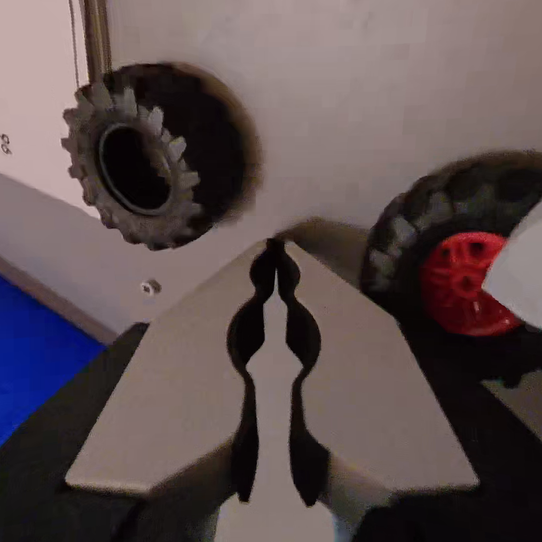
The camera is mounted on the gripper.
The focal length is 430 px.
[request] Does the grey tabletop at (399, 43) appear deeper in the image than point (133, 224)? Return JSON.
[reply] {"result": false}
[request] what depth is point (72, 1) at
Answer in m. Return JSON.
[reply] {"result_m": 0.145}
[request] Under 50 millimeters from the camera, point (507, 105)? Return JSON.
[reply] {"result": false}
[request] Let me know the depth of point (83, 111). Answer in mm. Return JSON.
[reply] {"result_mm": 141}
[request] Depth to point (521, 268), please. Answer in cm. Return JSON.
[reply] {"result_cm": 6.9}
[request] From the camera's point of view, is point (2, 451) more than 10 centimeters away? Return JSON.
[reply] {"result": false}
